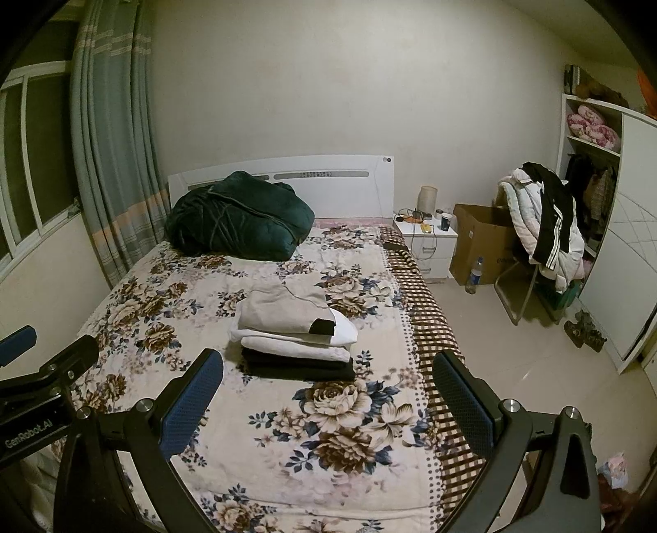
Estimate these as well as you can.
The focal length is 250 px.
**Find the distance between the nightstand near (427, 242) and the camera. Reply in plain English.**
Depth: 1.62 meters.

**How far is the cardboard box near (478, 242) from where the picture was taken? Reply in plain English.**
Roughly 1.56 meters.

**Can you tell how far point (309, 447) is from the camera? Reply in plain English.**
Close to 0.51 meters.

